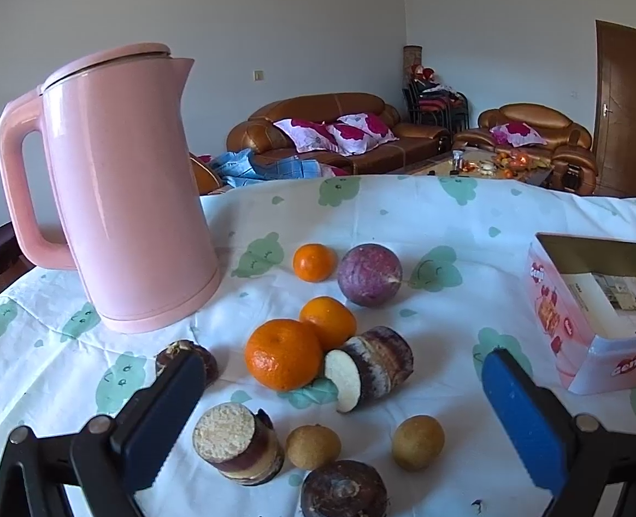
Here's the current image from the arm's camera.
Could you estimate how far the surface at [241, 73] is from the camera (meters)?
2.451 m
From where this photo was taken, how far away is the surface at [466, 98] (meters)?
3.672 m
Can you measure the surface at [70, 286] to the surface at [112, 395] (meters)?
0.193 m
How far does the camera sit from the surface at [70, 286] (meters)?
0.310 m
In terms of distance from the camera, does the surface at [312, 97] exceed the surface at [146, 186]? (yes/no)
Yes
